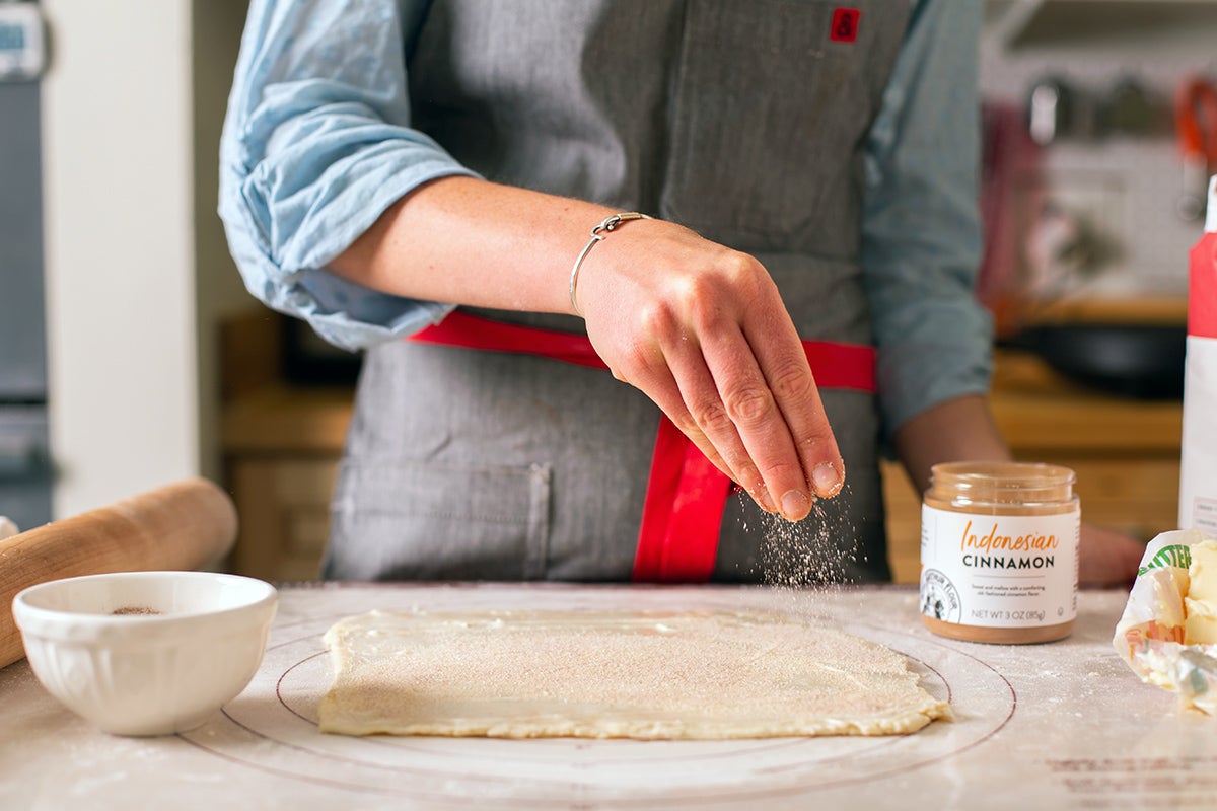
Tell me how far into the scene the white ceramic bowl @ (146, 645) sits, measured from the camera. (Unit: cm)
69.0
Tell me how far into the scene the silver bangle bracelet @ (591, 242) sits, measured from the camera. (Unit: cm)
81.3
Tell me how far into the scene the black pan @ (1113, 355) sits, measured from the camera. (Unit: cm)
162.0
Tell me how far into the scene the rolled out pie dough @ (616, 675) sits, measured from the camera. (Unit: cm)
78.8
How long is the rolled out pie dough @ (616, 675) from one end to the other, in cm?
26.9
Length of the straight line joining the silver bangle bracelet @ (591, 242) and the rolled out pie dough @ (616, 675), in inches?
7.7
